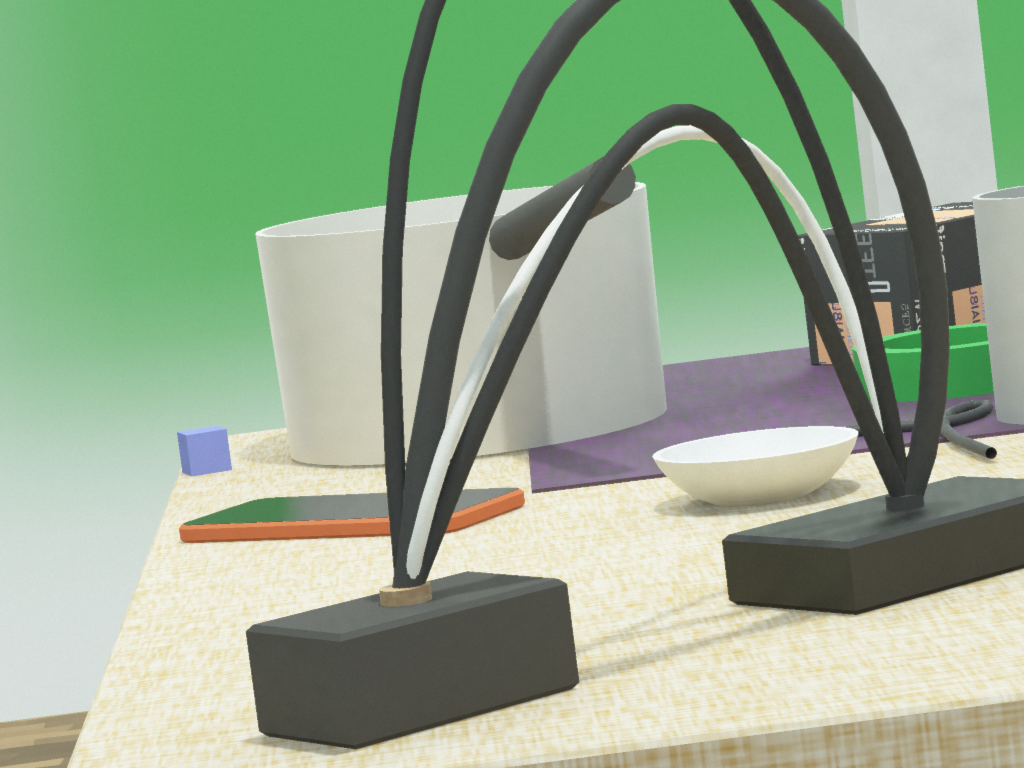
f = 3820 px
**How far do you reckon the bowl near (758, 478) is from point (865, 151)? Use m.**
It comes to 1.84 meters.

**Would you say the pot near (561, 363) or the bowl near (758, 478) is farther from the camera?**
The pot is the more distant one.

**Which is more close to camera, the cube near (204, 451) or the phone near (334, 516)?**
The phone, it seems.

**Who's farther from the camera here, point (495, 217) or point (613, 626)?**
Probably point (495, 217).

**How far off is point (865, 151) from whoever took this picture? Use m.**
3.39 meters from the camera.

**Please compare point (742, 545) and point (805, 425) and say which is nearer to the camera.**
Pretty sure it's point (742, 545).

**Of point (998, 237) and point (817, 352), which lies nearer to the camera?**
The nearer one is point (998, 237).

